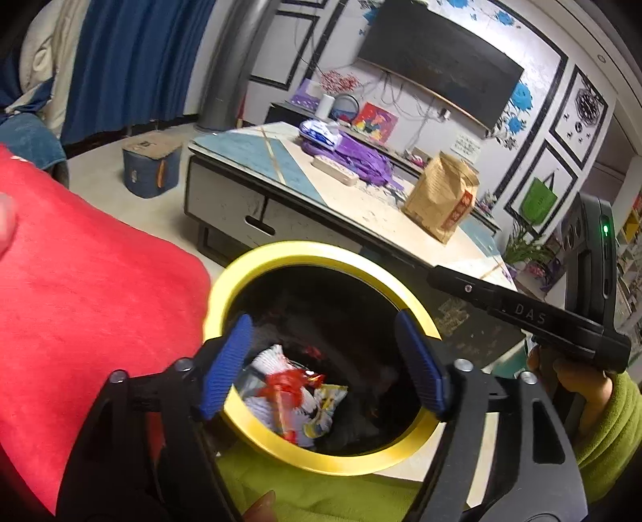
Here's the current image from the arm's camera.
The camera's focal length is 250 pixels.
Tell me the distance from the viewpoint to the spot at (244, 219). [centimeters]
71.8 cm.

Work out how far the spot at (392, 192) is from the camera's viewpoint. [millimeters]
901 mm.

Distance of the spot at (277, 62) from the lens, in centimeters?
171.4 cm.

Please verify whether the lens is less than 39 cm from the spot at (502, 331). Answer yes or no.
No.

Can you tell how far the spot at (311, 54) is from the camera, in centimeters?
161.7 cm.

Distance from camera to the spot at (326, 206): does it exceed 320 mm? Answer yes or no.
Yes.

